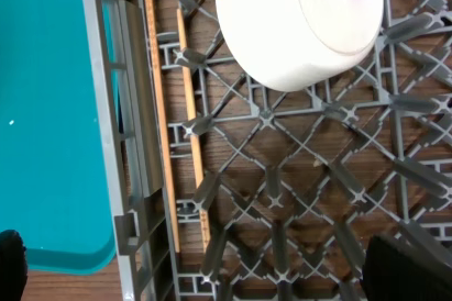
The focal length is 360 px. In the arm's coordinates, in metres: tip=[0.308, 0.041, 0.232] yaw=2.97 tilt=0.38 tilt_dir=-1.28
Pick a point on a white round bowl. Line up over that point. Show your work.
White round bowl: at (301, 0)
Where the gripper would land: (240, 135)
Offset right in the picture ≈ 0.039 m
Offset up in the picture ≈ 0.093 m
Picture right, in the arm's axes = (cos(yaw), sin(yaw)) = (cos(2.97), sin(2.97)) = (-0.985, 0.171)
Picture up, in the arm's axes = (-sin(yaw), cos(yaw)) = (-0.171, -0.985)
Move = offset right * picture right + offset up * picture up = 0.039 * (-0.985, 0.171) + 0.093 * (-0.171, -0.985) = (-0.054, -0.085) m
New position = tip + move = (0.308, 0.041) + (-0.054, -0.085) = (0.254, -0.044) m
Distance to move = sqrt((-0.054)^2 + (-0.085)^2) = 0.101 m
Lined up already (within 0.02 m)? 0.101 >= 0.02, so no
